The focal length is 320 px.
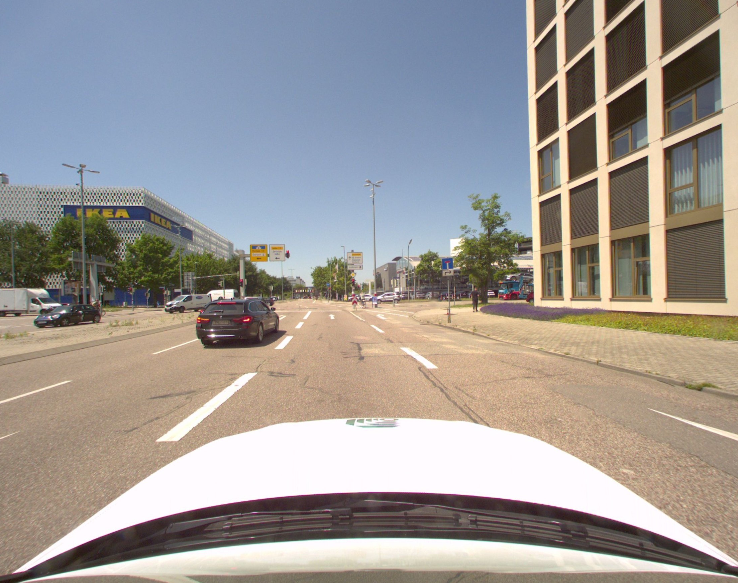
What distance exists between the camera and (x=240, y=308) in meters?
9.83

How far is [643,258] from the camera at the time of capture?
51.2 feet

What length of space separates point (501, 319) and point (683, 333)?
8.00 meters

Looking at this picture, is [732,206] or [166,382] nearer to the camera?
[166,382]

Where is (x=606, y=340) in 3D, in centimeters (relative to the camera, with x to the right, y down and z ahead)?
(714, 144, 976)

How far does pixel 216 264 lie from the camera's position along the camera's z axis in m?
77.8

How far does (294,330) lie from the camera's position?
14.5 m

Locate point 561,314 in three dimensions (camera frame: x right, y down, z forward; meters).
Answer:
(9.59, 1.15, 16.15)

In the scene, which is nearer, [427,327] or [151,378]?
[151,378]

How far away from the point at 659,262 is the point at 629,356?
10395 mm

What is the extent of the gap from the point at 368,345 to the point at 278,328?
5.09 metres

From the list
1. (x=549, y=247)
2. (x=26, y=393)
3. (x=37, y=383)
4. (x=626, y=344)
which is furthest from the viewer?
(x=549, y=247)

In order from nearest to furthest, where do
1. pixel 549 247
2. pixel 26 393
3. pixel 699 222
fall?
pixel 26 393 → pixel 699 222 → pixel 549 247

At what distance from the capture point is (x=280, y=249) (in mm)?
34464

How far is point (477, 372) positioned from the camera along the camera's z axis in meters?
6.29

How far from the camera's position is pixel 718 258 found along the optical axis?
12.5 m

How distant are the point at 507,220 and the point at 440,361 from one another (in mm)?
32070

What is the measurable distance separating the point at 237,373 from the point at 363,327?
30.0ft

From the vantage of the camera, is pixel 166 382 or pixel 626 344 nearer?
pixel 166 382

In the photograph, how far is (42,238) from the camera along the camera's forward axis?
220 feet

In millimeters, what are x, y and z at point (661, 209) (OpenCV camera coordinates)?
(12927, -3580, 14412)

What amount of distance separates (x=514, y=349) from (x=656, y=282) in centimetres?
1061

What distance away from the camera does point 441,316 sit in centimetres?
2157
